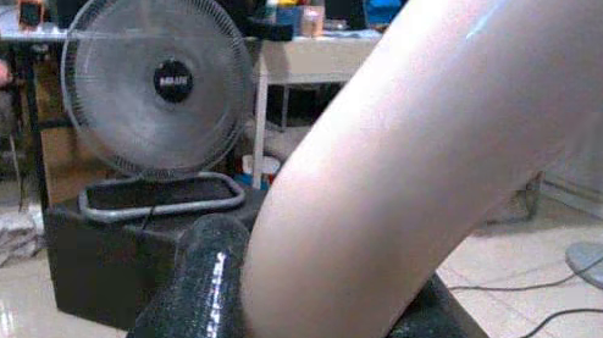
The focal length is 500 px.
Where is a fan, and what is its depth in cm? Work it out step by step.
Location: (156, 75)
Endpoints: (66, 106), (251, 84)
Size in pixels = sqrt((251 - 66)^2 + (106 - 84)^2) = 186 px
Real size: about 40.8 cm
Depth = focal length * real size / size in pixels = 500 * 40.8 / 186 = 109.7 cm
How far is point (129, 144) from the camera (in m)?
1.04
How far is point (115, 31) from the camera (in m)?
0.98
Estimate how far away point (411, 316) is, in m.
0.06
